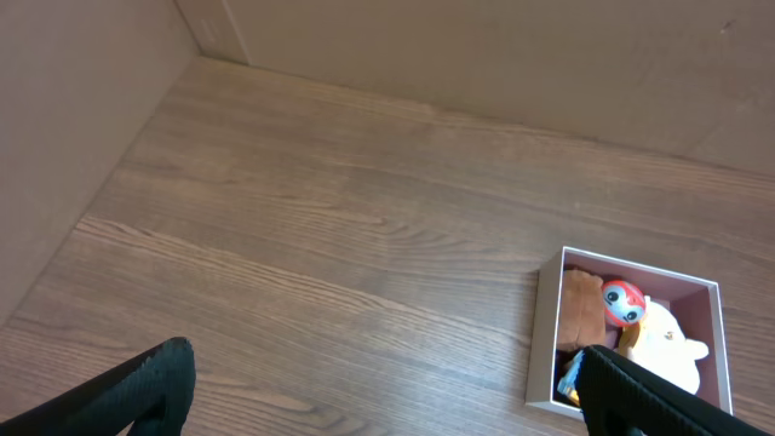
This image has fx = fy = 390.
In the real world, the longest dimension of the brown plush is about 9.2 cm.
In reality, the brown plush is 5.4 cm wide.
